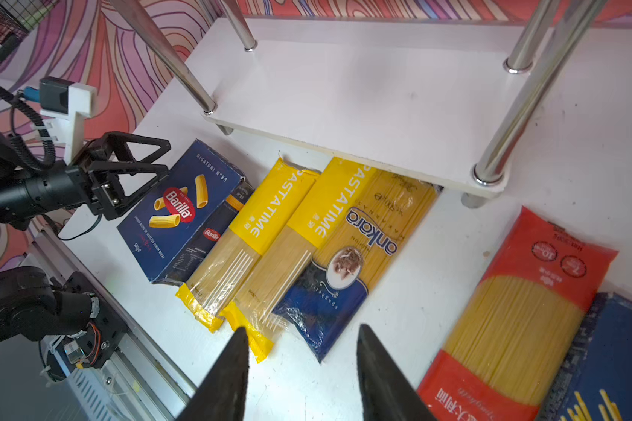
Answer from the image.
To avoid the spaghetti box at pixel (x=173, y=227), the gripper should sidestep right.
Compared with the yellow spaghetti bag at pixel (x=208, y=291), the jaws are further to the right in the image.
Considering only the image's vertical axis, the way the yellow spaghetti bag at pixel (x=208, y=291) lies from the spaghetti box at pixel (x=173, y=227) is down.
